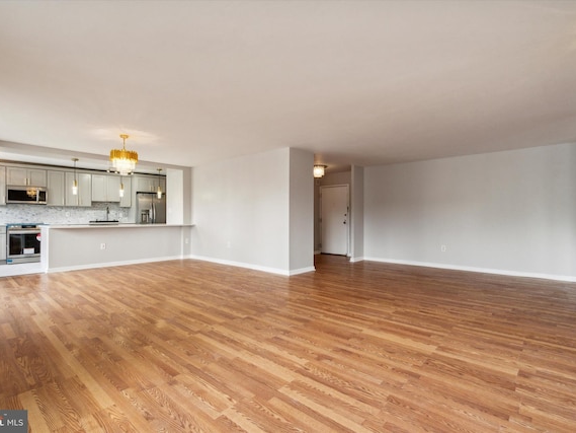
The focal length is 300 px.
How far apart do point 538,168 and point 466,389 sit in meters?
5.31

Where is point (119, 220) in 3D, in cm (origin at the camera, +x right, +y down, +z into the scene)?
(-516, 12, 910)

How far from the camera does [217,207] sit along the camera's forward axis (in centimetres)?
712

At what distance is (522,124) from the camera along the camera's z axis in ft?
13.6

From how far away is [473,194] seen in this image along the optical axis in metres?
6.19

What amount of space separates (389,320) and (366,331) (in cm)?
42

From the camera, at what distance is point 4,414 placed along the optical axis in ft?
5.34

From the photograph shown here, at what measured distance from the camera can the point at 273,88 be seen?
2.93 meters

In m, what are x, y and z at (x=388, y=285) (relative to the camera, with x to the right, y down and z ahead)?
(1.61, 1.11, 4.89)

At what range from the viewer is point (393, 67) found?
100 inches

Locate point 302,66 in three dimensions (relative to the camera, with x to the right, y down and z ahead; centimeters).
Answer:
(11, -124, 250)

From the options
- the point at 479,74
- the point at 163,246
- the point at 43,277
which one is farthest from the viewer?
the point at 163,246

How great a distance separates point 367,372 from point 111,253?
20.7 ft

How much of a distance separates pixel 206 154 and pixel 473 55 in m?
4.94

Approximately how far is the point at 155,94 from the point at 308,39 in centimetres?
178

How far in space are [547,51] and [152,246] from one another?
7.50 m

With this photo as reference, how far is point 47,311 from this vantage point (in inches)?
133

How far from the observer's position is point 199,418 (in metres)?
1.62

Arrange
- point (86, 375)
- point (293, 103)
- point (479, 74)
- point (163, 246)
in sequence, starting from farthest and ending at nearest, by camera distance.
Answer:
point (163, 246) > point (293, 103) > point (479, 74) > point (86, 375)

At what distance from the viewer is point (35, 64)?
2.40 metres

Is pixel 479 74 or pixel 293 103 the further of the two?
pixel 293 103

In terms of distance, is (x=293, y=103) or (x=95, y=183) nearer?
(x=293, y=103)

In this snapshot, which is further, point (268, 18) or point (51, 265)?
point (51, 265)
